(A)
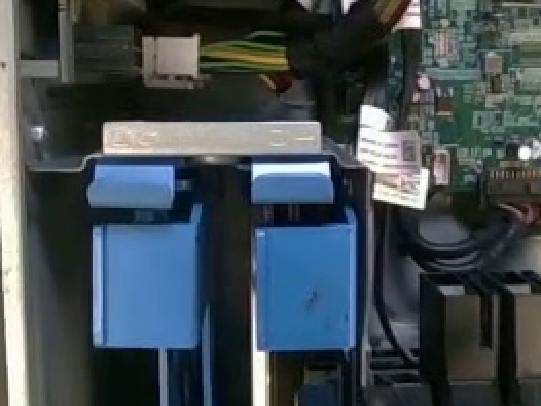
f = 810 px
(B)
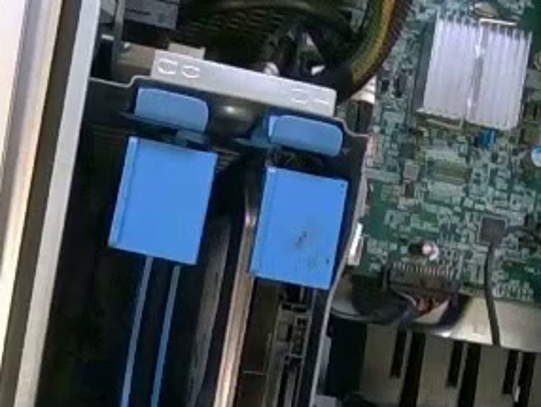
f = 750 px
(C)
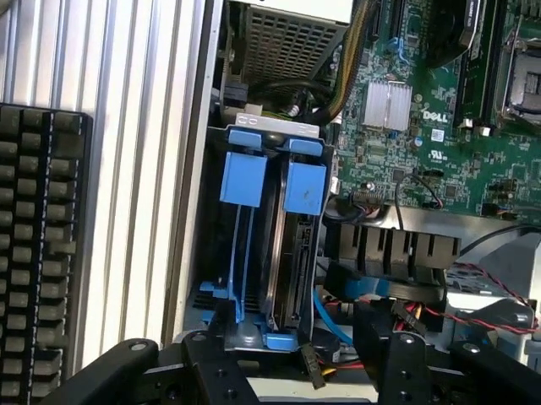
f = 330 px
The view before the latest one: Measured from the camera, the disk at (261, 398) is one hundred eighty-one millimetres away.
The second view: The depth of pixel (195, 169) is one hundred seventy-seven millimetres.
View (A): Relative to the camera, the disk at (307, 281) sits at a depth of one hundred seventy millimetres.
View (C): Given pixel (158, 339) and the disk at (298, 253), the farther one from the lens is pixel (158, 339).
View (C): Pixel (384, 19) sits three hundred twenty millimetres from the camera.
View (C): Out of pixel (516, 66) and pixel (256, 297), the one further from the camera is pixel (516, 66).
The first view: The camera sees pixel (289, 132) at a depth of one hundred sixty-six millimetres.
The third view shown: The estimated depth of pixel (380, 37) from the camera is three hundred twenty-one millimetres.
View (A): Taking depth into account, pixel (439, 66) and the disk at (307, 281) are one hundred fifty-eight millimetres apart.
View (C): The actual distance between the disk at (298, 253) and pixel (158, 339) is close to two hundred twenty-three millimetres.
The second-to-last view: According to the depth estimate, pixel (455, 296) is three hundred thirty-five millimetres from the camera.
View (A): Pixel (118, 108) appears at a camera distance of two hundred ten millimetres.
